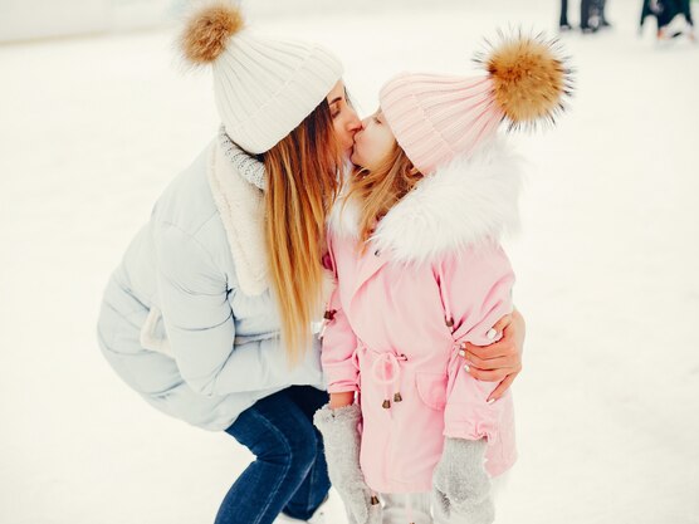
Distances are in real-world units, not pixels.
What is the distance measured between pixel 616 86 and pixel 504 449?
4.67 metres

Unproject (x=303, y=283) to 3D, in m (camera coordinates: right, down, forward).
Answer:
(-0.09, 0.04, 1.26)

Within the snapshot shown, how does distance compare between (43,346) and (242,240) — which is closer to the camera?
(242,240)

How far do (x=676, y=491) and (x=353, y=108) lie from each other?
128 centimetres

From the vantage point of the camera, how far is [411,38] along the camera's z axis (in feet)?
23.9

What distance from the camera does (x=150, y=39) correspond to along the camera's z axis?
833cm

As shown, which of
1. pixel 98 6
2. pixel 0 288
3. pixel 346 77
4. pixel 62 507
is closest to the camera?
pixel 62 507

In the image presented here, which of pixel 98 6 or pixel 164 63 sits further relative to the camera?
pixel 98 6

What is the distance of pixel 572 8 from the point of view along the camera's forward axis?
8299 millimetres

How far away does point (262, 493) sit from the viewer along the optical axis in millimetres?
1412

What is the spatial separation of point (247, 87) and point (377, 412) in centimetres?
63

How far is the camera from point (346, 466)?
129 cm

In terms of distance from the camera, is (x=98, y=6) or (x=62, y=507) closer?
(x=62, y=507)

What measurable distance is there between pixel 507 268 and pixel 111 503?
1.31 m

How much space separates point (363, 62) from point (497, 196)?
5.44 m

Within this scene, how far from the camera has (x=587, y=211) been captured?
337 centimetres

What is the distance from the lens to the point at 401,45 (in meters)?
6.95

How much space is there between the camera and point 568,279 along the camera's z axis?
2.76 meters

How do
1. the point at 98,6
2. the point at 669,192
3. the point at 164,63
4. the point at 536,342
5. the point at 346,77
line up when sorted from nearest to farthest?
1. the point at 536,342
2. the point at 669,192
3. the point at 346,77
4. the point at 164,63
5. the point at 98,6

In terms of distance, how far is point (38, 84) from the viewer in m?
6.37

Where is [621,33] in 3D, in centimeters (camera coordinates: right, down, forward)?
(275, -231, 685)

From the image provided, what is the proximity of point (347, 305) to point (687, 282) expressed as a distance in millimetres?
1939

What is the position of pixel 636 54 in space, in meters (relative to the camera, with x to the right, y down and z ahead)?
(2.56, -1.85, 6.04)
